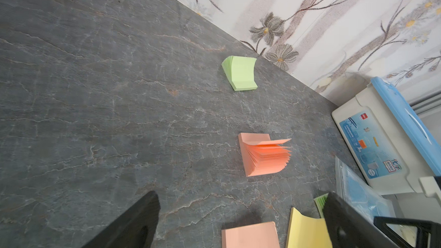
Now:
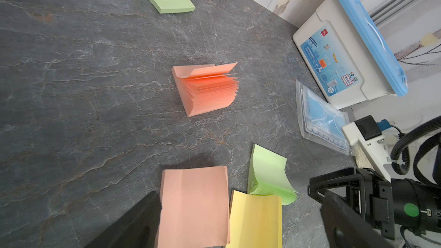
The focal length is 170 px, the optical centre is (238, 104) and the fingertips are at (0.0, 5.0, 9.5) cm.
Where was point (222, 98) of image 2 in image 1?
[276, 166]
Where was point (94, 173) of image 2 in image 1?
[184, 211]
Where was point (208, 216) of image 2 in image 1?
out of view
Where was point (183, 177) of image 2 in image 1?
[240, 234]
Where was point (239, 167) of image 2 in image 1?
[283, 235]
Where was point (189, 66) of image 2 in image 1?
[252, 133]
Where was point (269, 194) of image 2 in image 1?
out of view
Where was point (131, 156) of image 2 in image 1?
[206, 202]
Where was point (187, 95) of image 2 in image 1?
[250, 158]
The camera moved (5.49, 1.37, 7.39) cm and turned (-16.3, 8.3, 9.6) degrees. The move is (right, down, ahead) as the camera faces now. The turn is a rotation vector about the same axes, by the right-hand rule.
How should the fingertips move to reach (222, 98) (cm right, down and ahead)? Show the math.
In image 1: (276, 166)
Lens distortion: small
Without the rotation = (276, 166) rotated by (16.3, -8.3, -9.6) degrees = (255, 110)
Parallax in x = 255 - 222 = 33 px
Pixels from centre = 255 - 238 = 17 px
Depth = (focal length · move right - pixels from centre · move ahead) / parallax = (170 · 5.49 - 17 · 7.39) / 33 = (933.3 - 125.63) / 33 = 807.67 / 33 = 24.5 cm
Right of the camera = (x - centre x) · depth / focal length = (222 - 238) · 24.5 / 170 = -2.3 cm
Down from the camera = (y - centre y) · depth / focal length = (98 - 104) · 24.5 / 170 = -0.9 cm
From the fingertips = (right, down, depth) - fingertips = (-2.3, -0.9, 24.5) - (0.0, 5.0, 9.5) = (-2.3, -5.9, 15.0) cm
Between the fingers? no
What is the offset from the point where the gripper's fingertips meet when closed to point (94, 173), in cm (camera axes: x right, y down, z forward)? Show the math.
In image 1: (184, 211)
Lens distortion: small
Without the rotation = (184, 211) rotated by (16.3, -8.3, -9.6) degrees = (178, 164)
Parallax in x = 178 - 94 = 84 px
Pixels from centre = 178 - 238 = -60 px
Depth = (focal length · move right - pixels from centre · move ahead) / parallax = (170 · 5.49 - (-60) · 7.39) / 84 = (933.3 - (-443.4)) / 84 = 1376.7 / 84 = 16.4 cm
Right of the camera ≈ -13.9 cm
Down from the camera ≈ 6.2 cm
From the fingertips = (right, down, depth) - fingertips = (-13.9, 6.2, 16.4) - (0.0, 5.0, 9.5) = (-13.9, 1.2, 6.9) cm
Between the fingers? no
